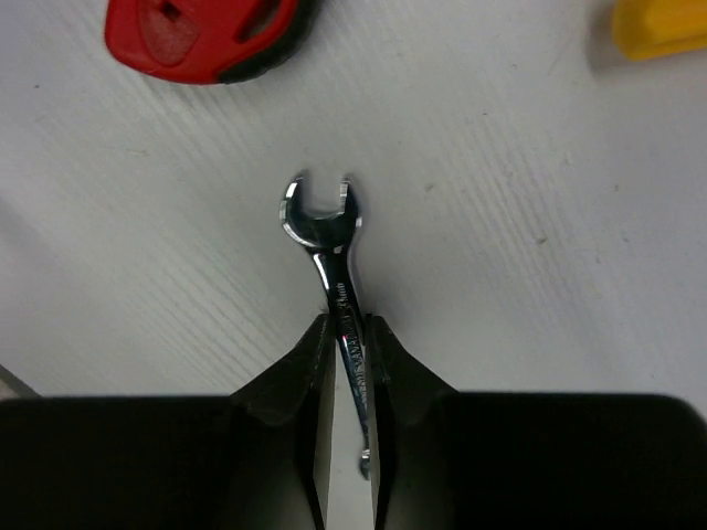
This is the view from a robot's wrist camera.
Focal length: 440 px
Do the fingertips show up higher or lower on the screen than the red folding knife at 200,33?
The fingertips are lower in the photo.
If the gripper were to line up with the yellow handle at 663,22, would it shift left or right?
I'd say right.
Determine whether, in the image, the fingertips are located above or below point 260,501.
The fingertips appear above point 260,501 in the image.
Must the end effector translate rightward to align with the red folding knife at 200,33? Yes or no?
No
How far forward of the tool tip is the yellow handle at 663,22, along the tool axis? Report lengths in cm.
1.5 cm forward.
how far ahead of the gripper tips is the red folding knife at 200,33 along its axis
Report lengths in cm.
Looks like 1.3 cm.
